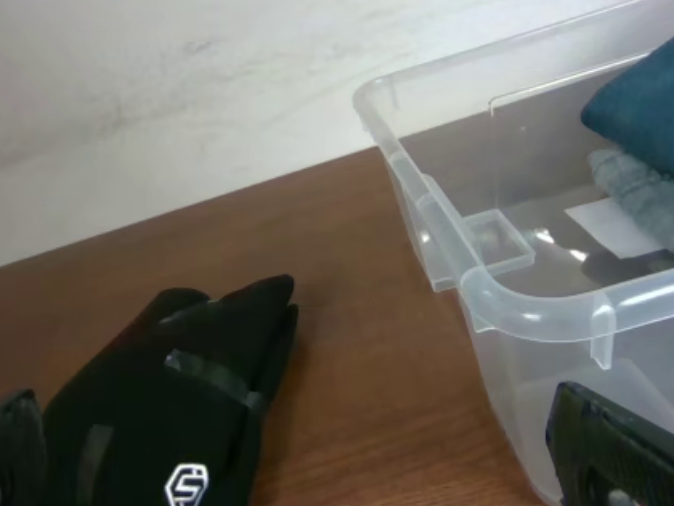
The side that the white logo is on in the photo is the left.
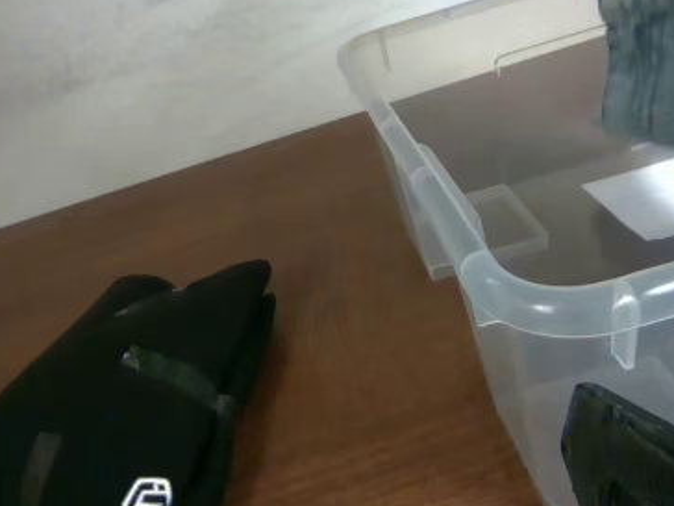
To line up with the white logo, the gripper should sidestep left.
